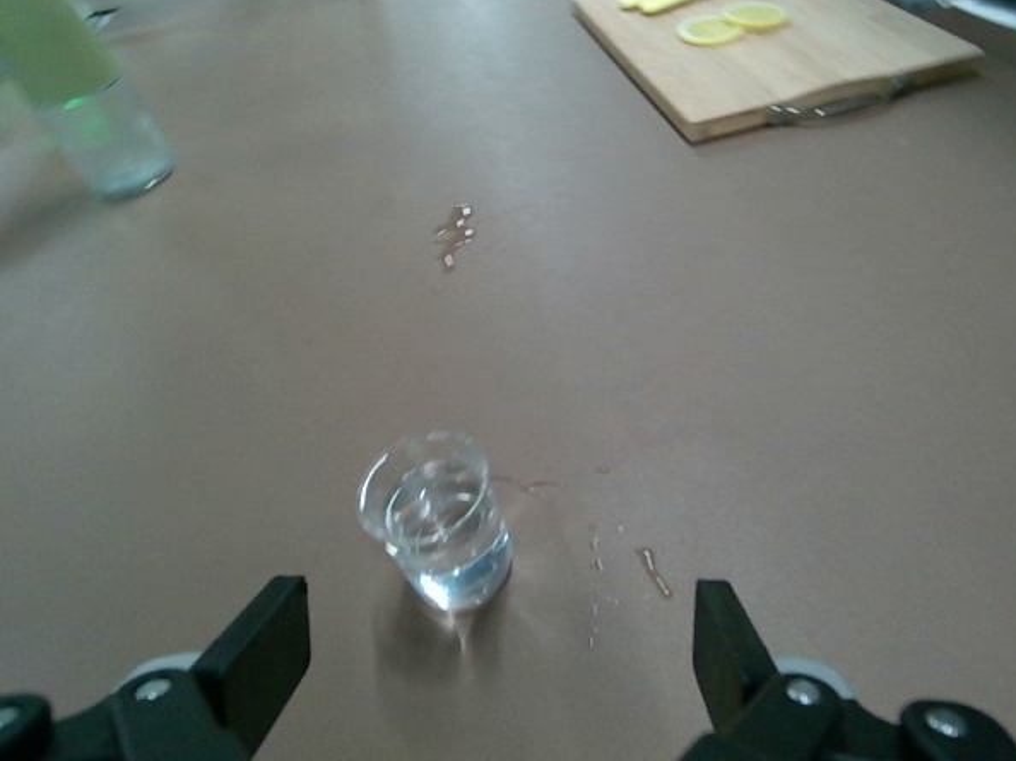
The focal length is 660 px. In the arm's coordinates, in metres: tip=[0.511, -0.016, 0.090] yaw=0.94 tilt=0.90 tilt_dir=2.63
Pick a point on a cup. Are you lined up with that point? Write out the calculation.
Cup: at (428, 503)
Where the gripper would land if lowered vertically: (565, 712)
Gap right in the image ≈ -0.055 m
Gap up in the image ≈ 0.084 m
Image right, in the arm's axes = (cos(yaw), sin(yaw)) = (cos(0.94), sin(0.94)) = (0.590, 0.808)
Image up, in the arm's axes = (-sin(yaw), cos(yaw)) = (-0.808, 0.590)
Move = gap right × image right + gap up × image up = -0.055 × (0.590, 0.808) + 0.084 × (-0.808, 0.590) = (-0.100, 0.005) m
Target = tip + move = (0.511, -0.016) + (-0.100, 0.005) = (0.411, -0.011) m
Distance to move = √((-0.100)² + 0.005²) = 0.100 m
Lined up (within 0.02 m)? 0.100 ≥ 0.02, so no
